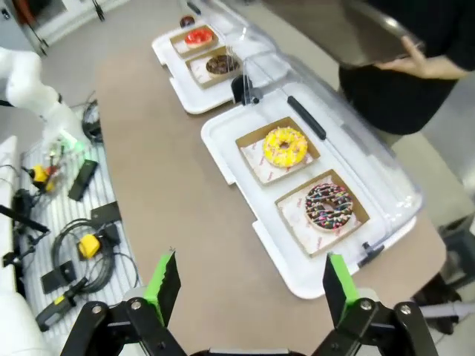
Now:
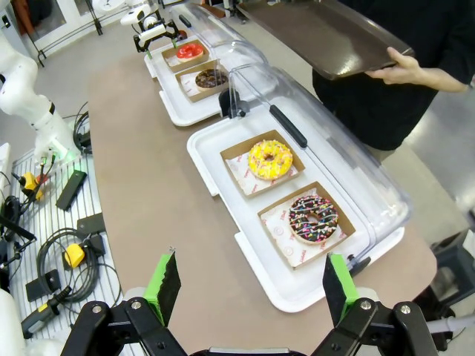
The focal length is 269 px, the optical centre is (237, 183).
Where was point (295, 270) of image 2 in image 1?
[312, 257]
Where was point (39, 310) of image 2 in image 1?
[55, 302]
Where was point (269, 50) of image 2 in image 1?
[274, 31]
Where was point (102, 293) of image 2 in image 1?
[119, 282]
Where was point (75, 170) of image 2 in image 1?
[85, 159]
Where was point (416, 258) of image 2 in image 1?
[427, 245]
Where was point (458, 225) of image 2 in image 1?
[465, 209]
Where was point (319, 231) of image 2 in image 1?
[335, 219]
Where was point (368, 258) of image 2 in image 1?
[382, 246]
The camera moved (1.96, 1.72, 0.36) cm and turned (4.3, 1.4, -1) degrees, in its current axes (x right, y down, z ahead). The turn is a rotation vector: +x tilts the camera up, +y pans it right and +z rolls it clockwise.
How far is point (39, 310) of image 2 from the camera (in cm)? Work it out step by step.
In image 1: (55, 302)
Lens distortion: too large to triangulate
Depth by eye ≈ 54.6 cm
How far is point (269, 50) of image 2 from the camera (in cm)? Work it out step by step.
In image 1: (274, 31)
Lens distortion: too large to triangulate
Depth by eye ≈ 237.0 cm
